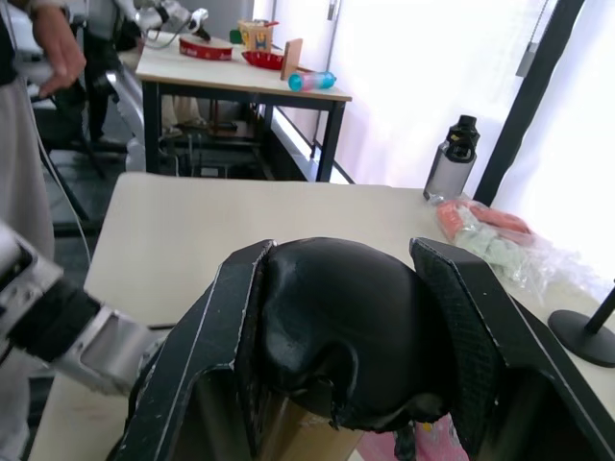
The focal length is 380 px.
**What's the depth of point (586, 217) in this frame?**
Point (586, 217) sits about 779 millimetres away.

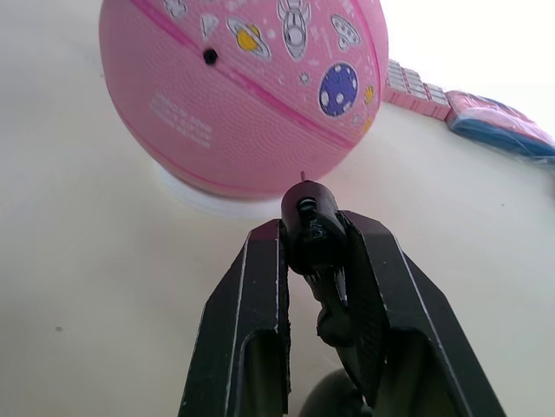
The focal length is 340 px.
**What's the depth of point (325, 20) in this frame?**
Point (325, 20) sits about 154 millimetres away.

